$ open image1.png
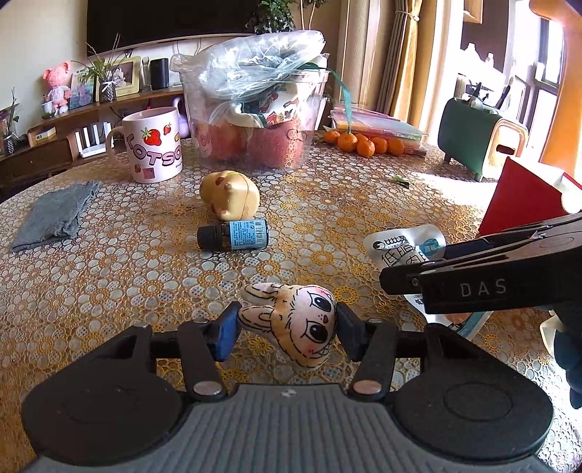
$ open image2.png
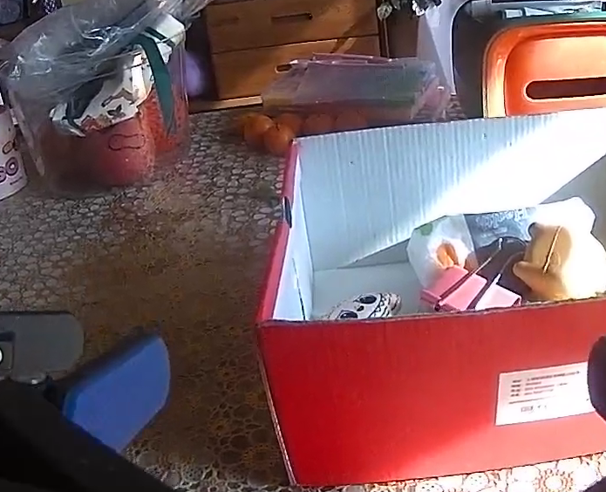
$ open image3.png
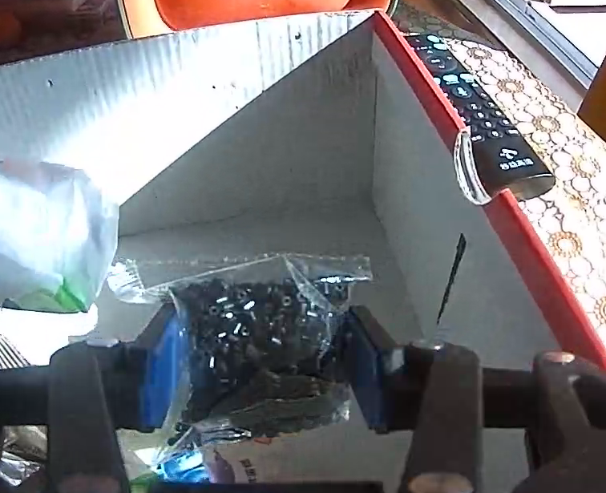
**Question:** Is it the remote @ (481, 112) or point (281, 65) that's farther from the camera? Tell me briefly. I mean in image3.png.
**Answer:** The remote @ (481, 112) is deeper.

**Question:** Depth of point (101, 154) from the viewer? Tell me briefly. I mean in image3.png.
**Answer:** Close to 0.257 m.

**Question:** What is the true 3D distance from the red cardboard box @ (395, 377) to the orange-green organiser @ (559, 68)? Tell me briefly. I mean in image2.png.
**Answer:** Close to 0.383 m.

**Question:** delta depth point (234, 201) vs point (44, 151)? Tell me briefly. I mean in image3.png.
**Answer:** The gap is 0.044 m.

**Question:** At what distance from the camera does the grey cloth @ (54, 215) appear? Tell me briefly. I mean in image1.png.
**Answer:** The camera is 0.252 m from the grey cloth @ (54, 215).

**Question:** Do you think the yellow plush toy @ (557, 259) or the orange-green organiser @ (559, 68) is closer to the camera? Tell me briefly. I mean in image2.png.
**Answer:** The yellow plush toy is closest.

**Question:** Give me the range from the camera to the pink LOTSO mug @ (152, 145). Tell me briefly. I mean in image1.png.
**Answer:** Approximately 0.306 m.

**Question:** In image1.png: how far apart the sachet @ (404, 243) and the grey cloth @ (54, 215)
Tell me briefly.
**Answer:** Looks like 0.393 m.

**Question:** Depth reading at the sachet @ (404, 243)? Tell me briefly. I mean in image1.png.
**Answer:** Around 0.195 m.

